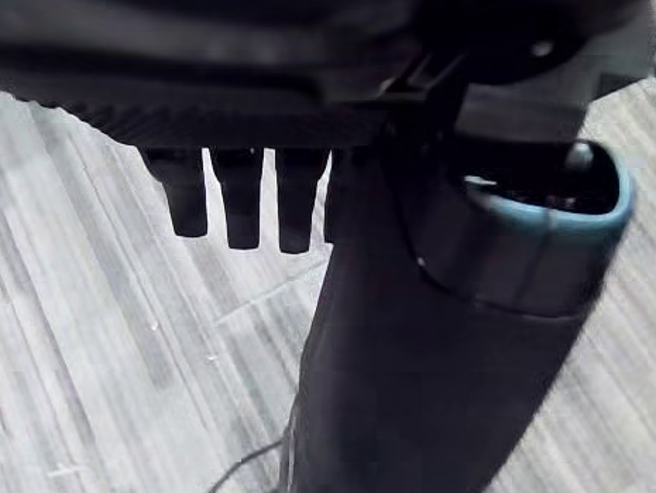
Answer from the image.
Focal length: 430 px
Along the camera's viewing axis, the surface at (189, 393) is 60.9 centimeters out.
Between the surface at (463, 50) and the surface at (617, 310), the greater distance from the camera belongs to the surface at (617, 310).
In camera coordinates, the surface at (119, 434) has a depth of 59.2 centimeters.
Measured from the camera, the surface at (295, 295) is 65.1 centimeters away.
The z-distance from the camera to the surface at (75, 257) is 66.9 centimeters.
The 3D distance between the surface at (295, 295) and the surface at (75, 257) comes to 36.3 centimeters.
